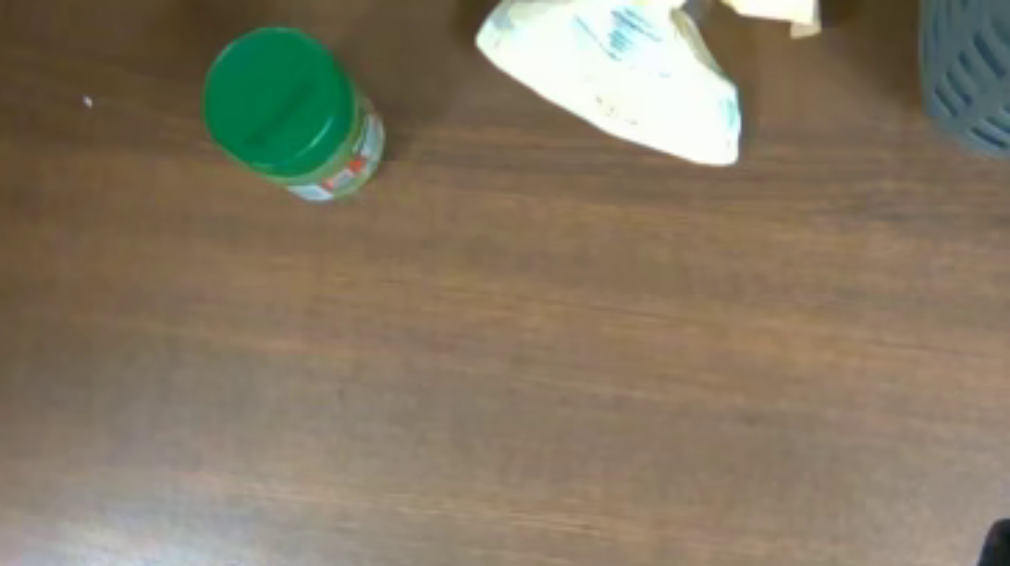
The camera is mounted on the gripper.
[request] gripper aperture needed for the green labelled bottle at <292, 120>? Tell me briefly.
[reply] I'd say 2.4 in.
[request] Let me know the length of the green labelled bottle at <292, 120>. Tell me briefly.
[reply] I'd put the green labelled bottle at <292, 120> at 3.7 in.
